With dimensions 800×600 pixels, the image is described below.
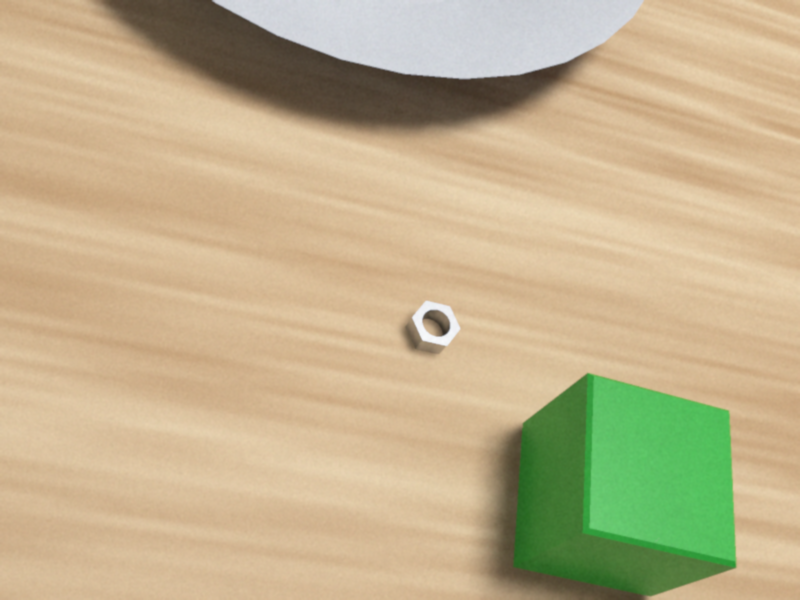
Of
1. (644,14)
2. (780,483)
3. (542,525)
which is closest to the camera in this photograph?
(542,525)

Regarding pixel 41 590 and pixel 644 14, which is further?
pixel 644 14

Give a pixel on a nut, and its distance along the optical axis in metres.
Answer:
(441, 319), 0.218 metres

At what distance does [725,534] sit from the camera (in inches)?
7.20

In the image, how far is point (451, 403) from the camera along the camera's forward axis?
0.697 ft

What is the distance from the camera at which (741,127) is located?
281 millimetres

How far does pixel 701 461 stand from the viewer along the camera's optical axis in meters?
0.188

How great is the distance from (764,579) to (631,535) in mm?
61

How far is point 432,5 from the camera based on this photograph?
25.6 cm

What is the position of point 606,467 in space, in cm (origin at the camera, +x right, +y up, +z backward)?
(3.8, -3.1, -18.1)

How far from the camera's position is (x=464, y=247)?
232mm

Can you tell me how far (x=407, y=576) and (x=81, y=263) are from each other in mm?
90

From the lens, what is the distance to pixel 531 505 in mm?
199

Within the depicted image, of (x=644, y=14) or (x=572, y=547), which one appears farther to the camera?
(x=644, y=14)

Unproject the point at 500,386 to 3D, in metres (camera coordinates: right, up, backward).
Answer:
(0.022, -0.019, -0.218)

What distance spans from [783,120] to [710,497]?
147 millimetres

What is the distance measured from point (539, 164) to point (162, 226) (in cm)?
9.7

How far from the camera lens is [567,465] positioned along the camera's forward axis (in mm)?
188
